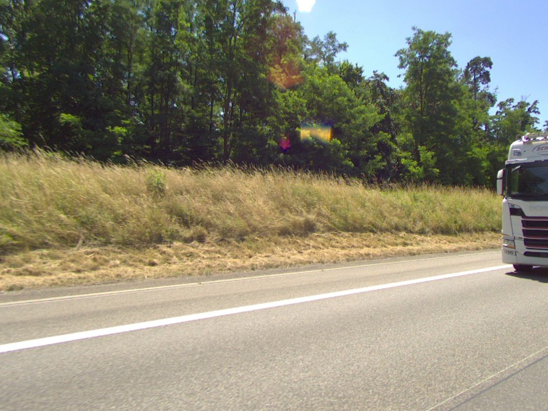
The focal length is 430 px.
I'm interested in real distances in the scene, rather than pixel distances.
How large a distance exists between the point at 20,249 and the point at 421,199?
19595 mm

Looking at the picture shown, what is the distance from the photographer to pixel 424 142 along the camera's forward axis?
42479mm

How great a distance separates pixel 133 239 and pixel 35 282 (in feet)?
11.3

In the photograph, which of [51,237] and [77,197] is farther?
[77,197]

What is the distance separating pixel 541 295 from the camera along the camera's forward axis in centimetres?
808

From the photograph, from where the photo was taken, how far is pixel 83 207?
40.2 feet

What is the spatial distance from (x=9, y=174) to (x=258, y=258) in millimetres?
7057

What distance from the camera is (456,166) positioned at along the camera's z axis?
40.5 meters

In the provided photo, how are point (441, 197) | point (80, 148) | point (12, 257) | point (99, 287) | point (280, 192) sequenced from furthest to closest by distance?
point (80, 148) → point (441, 197) → point (280, 192) → point (12, 257) → point (99, 287)

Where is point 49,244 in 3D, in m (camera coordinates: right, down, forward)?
(-5.51, 0.91, 10.72)

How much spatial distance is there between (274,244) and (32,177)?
725 cm

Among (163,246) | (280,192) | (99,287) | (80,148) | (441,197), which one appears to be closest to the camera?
(99,287)

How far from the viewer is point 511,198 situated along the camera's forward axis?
464 inches

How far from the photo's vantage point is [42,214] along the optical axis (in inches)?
441

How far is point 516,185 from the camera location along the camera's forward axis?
1202 cm

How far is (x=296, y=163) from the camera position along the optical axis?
28.7 meters

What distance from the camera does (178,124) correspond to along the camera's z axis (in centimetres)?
2646

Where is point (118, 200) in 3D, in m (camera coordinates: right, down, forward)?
(-4.49, -0.14, 12.63)

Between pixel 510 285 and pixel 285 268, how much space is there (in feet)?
18.3

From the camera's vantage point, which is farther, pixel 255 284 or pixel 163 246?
pixel 163 246

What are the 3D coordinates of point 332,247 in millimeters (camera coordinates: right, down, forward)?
(2075, 1437, 15273)

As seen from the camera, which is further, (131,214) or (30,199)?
(131,214)

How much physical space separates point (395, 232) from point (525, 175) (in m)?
6.88
